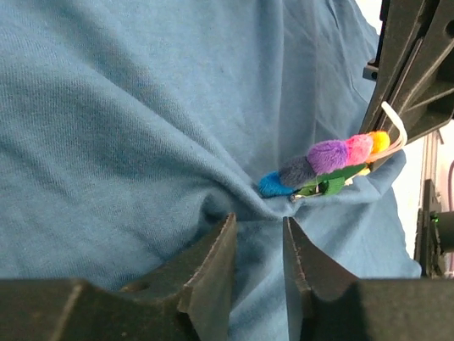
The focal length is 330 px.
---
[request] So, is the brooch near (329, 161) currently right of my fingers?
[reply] yes
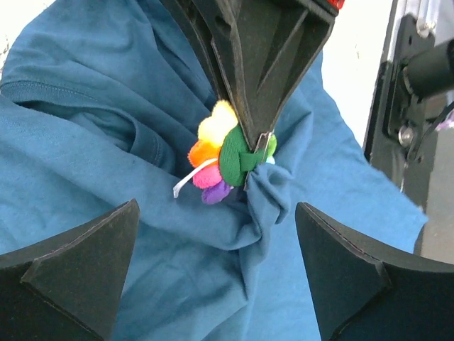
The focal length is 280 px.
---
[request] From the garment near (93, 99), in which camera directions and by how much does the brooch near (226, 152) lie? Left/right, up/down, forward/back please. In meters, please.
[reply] 0.101 meters to the right, 0.044 meters down and 0.048 meters back
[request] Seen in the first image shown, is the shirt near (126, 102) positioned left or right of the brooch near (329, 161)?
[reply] left
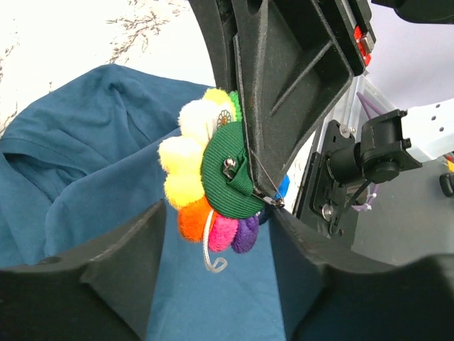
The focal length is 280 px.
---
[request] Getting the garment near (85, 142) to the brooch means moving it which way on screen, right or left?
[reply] right
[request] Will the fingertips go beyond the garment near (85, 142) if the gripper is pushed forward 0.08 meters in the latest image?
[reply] no
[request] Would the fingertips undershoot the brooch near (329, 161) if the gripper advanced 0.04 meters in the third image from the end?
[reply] no
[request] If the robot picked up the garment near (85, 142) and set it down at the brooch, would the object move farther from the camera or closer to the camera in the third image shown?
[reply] closer
